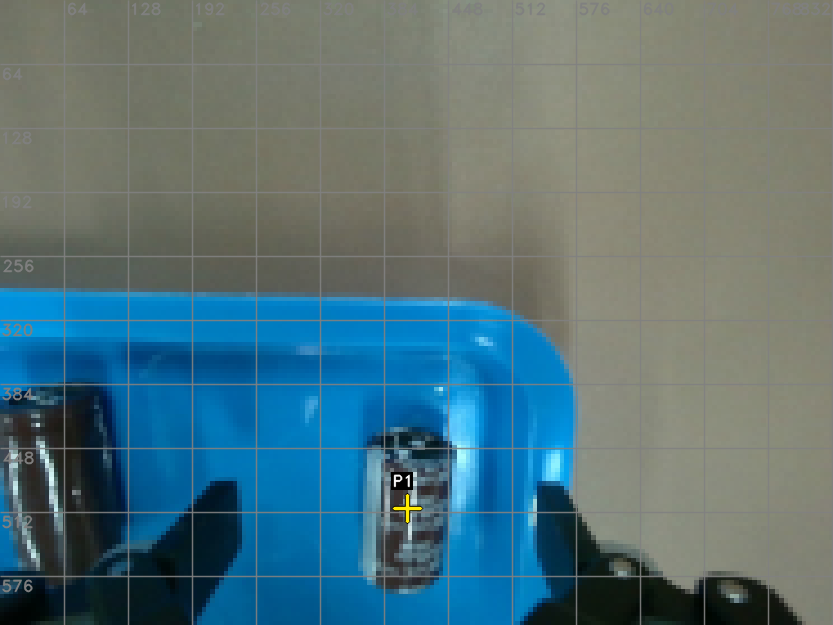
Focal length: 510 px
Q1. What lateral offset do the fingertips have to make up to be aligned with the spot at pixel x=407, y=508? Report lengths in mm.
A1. 6 to the right

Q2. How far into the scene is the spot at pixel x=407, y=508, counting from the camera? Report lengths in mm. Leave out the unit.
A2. 157

